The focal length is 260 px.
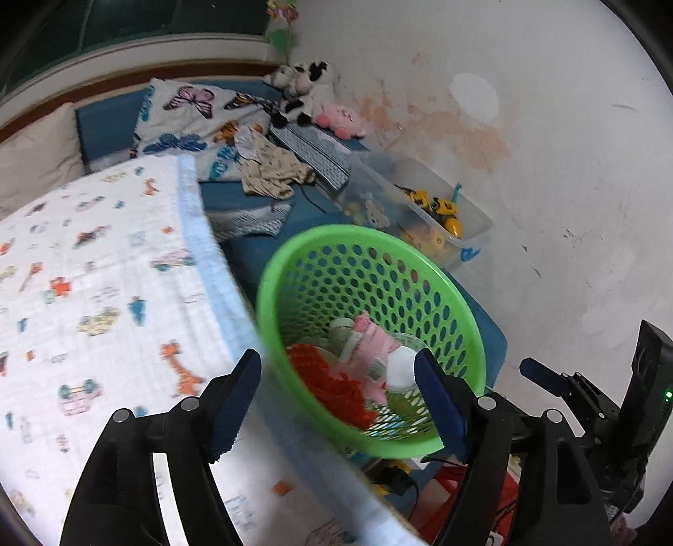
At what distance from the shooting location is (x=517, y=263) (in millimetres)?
680

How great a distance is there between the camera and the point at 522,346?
28.51 inches

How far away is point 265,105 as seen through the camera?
91.3 cm

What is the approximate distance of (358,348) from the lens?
0.303 metres

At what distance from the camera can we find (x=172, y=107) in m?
0.657

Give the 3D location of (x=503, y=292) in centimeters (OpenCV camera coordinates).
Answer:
(56.7, 2.3, 74.5)

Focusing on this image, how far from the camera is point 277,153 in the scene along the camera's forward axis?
2.895ft

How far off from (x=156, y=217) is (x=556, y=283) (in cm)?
96.7

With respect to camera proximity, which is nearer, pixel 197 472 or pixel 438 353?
pixel 197 472

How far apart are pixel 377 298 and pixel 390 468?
1.036 feet

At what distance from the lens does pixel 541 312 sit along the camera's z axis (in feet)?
2.116

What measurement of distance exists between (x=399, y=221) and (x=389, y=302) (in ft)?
1.128

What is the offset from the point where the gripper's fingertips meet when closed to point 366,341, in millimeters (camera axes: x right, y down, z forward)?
(38, 34, 182)

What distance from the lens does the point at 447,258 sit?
632 millimetres

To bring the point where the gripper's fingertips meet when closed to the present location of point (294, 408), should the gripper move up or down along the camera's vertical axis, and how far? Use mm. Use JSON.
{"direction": "down", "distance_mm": 58}

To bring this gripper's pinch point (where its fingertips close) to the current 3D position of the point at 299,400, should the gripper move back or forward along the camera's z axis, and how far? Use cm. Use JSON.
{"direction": "forward", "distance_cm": 4.0}

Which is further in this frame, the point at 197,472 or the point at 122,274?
the point at 122,274

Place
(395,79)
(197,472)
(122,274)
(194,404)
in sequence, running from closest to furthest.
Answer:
1. (197,472)
2. (194,404)
3. (122,274)
4. (395,79)

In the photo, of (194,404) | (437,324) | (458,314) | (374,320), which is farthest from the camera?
(374,320)

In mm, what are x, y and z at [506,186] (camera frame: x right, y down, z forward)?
(527, -307, 628)

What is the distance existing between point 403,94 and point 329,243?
853mm

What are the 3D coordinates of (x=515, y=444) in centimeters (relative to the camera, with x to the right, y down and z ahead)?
(5.6, 5.0, 5.5)

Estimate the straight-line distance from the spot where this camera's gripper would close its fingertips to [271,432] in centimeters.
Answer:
9.1

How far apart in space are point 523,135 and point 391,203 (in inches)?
19.06

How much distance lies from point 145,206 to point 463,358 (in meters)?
0.460

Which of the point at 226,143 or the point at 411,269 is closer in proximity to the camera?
the point at 411,269

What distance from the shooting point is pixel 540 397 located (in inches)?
27.07
